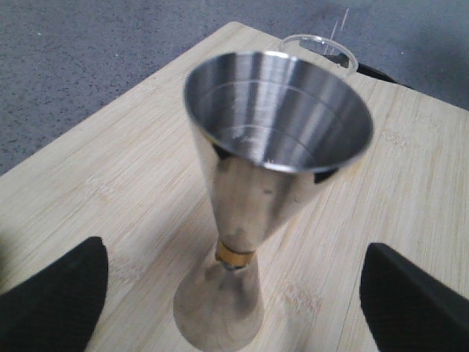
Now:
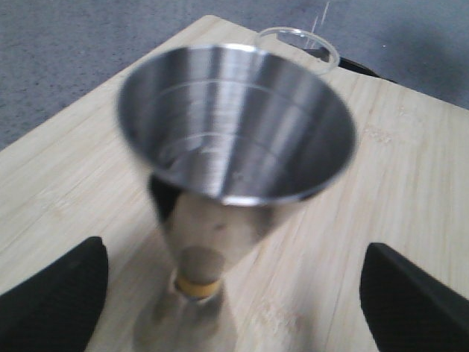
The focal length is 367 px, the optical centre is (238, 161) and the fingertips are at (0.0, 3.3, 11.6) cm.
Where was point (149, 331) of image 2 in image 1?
[191, 298]
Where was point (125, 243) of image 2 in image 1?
[164, 226]
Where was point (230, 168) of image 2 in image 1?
[265, 155]
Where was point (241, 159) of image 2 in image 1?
[275, 148]
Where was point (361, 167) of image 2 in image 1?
[377, 167]
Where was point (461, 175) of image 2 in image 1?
out of view
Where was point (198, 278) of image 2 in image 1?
[237, 246]
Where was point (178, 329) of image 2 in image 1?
[216, 296]
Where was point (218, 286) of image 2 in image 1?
[251, 258]
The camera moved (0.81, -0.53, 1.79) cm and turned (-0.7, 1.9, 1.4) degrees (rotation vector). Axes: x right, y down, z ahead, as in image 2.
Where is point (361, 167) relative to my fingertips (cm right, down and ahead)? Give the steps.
Same point in image 1: (377, 167)
Lens distortion: small
With the camera's turn undone = (377, 167) rotated by (0.7, -1.9, -1.4) degrees = (363, 159)
Disparity in y = 159 - 167 = -8 px, too small to triangulate
Estimated depth ≈ 23.9 cm
Right of the camera = (x - centre x) · depth / focal length = (361 - 238) · 23.9 / 367 = 8.0 cm
Down from the camera = (y - centre y) · depth / focal length = (167 - 161) · 23.9 / 367 = 0.4 cm
From the fingertips = (right, down, depth) - fingertips = (8.0, 0.4, 23.9) - (0.0, 3.3, 11.6) = (8.0, -2.9, 12.3) cm
Between the fingers? no
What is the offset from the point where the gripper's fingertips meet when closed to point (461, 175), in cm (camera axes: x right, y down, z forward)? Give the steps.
Same point in image 1: out of view, so can't triangulate
Estimated depth ≈ 25.0 cm
Right of the camera ≈ 15.0 cm
Down from the camera ≈ 1.0 cm
From the fingertips = (right, down, depth) - fingertips = (15.0, 1.0, 25.0) - (0.0, 3.3, 11.6) = (15.0, -2.3, 13.4) cm
Between the fingers? no
